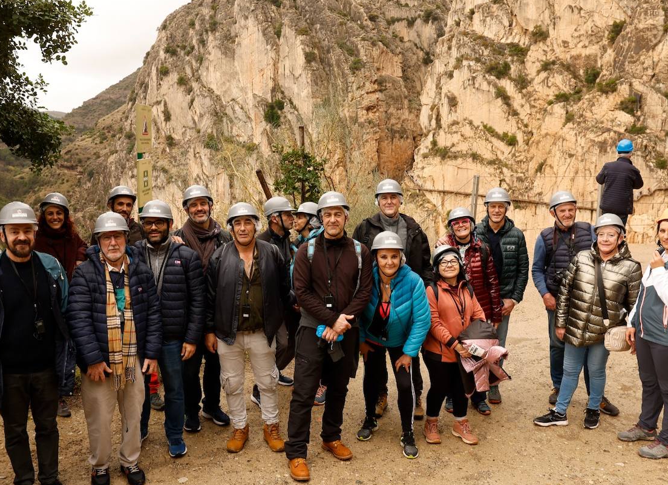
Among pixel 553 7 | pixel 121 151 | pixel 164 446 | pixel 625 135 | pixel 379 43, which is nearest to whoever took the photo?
pixel 164 446

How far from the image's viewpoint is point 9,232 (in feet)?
10.9

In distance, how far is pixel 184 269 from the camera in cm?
409

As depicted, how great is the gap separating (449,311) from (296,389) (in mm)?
1514

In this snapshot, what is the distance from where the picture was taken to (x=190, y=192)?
4622 mm

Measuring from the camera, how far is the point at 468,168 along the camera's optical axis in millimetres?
31388

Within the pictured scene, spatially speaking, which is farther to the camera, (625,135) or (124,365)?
(625,135)

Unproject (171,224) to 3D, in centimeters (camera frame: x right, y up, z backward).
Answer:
(-145, 16, -438)

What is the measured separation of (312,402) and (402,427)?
1.11 metres

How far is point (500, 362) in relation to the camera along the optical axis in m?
4.47

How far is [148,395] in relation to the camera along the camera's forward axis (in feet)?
14.2

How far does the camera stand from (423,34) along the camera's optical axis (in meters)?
55.0

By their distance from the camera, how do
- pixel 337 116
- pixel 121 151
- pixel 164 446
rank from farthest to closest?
pixel 121 151
pixel 337 116
pixel 164 446

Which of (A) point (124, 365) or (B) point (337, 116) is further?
(B) point (337, 116)

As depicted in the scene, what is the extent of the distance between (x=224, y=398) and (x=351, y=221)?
6942mm

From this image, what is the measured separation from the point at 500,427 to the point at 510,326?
3.73m

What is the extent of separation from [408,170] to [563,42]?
12496 mm

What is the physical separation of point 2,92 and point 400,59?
52098mm

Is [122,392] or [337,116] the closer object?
[122,392]

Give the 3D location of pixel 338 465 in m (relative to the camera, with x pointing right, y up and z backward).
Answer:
(0.04, -1.91, -4.21)

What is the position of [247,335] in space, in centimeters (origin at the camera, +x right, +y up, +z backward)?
(-76, -82, -431)

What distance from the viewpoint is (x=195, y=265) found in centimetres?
412

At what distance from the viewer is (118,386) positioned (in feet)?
12.2
